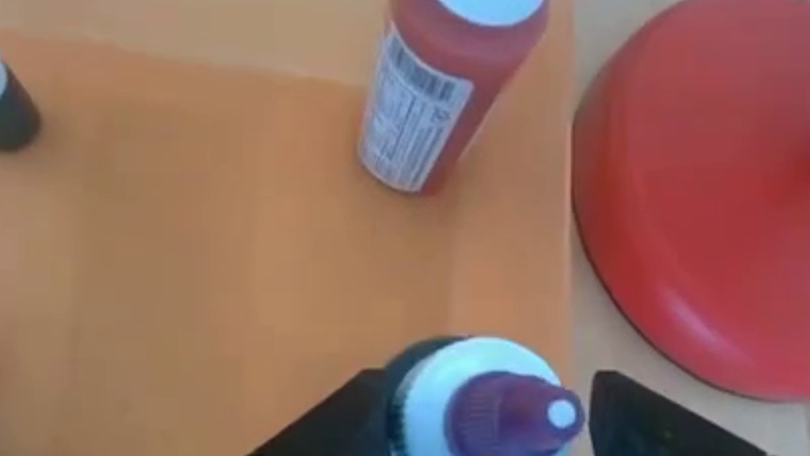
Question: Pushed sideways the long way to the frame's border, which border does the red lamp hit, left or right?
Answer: Left.

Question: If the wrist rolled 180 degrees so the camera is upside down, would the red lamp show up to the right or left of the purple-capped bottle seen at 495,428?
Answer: Left.

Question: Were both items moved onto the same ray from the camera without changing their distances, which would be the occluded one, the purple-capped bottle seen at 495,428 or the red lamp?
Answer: The red lamp.

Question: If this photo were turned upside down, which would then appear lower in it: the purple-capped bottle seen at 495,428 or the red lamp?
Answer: The red lamp.

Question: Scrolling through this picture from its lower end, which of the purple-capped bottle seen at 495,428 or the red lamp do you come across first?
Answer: The purple-capped bottle.

